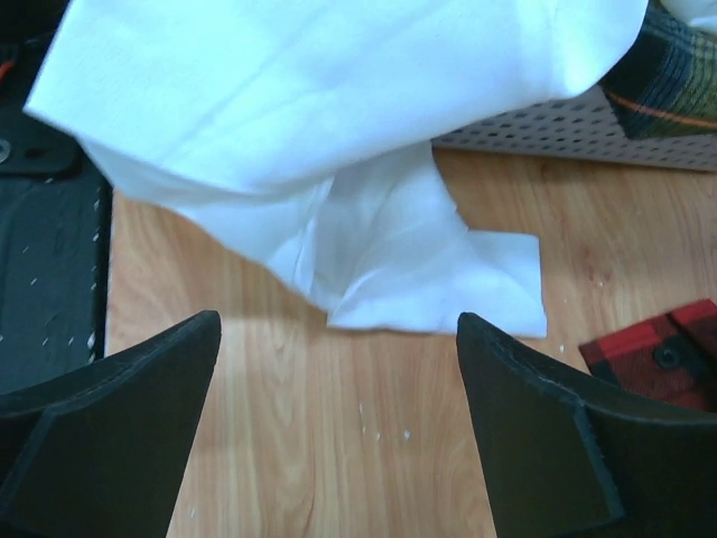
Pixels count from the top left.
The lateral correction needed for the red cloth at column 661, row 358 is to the right.
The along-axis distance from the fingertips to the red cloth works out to 3.6cm.
